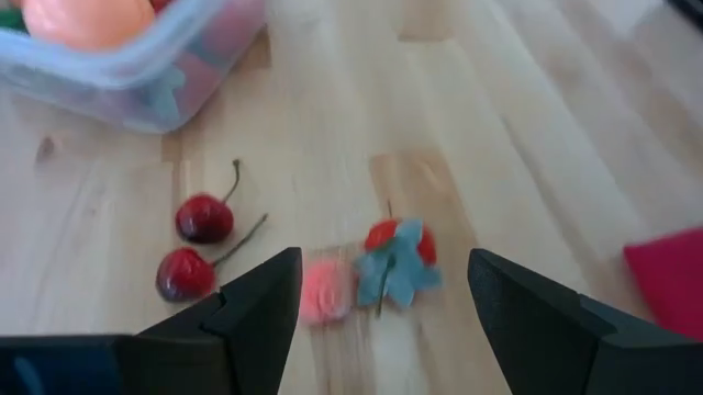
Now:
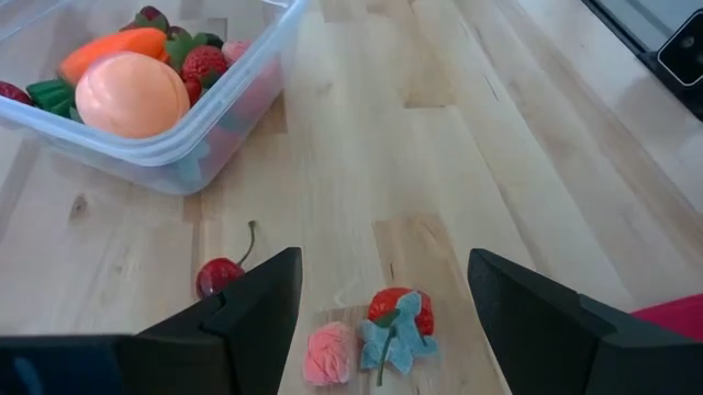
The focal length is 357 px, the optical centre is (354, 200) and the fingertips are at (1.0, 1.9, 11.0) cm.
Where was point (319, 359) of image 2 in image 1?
[313, 294]
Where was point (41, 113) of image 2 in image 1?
out of view
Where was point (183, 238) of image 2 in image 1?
[162, 177]
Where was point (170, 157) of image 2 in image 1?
[135, 78]
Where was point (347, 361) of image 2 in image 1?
[343, 295]
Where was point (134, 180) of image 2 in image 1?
[104, 117]
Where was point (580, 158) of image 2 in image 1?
[590, 89]
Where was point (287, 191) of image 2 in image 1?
[274, 128]
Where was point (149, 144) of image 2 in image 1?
[108, 58]
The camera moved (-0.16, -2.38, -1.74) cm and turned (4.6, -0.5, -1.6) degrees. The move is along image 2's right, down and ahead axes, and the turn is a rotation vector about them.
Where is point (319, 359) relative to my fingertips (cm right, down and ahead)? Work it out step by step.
Match in image 1: (313, 294)
Lens distortion: small
With the camera's turn undone = (313, 294) rotated by (-4.6, 0.5, 1.6) degrees = (312, 324)
Disparity in y = 324 - 359 = -35 px
Pixels from centre = 324 - 200 = 124 px
Depth = (focal length × move down - pixels from centre × move ahead) / disparity = (357 × (-2.38) - 124 × (-1.74)) / (-35) = (-849.66 - (-215.76)) / (-35) = -633.9 / (-35) = 18.1 cm
Right of the camera = (x - centre x) × depth / focal length = (319 - 354) × 18.1 / 357 = -1.8 cm
Down from the camera = (y - centre y) × depth / focal length = (359 - 200) × 18.1 / 357 = 8.1 cm
From the fingertips = (right, down, depth) - fingertips = (-1.8, 8.1, 18.1) - (1.0, 1.9, 11.0) = (-2.8, 6.2, 7.1) cm
If I closed now, would that point be between the fingertips? no
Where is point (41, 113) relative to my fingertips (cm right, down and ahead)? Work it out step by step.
Match in image 1: out of view, so can't triangulate
Depth ≈ 20.3 cm
Right of the camera ≈ -18.1 cm
Down from the camera ≈ -5.0 cm
From the fingertips = (right, down, depth) - fingertips = (-18.1, -5.0, 20.3) - (1.0, 1.9, 11.0) = (-19.1, -6.9, 9.3) cm
If I closed now, would that point be between the fingertips? no
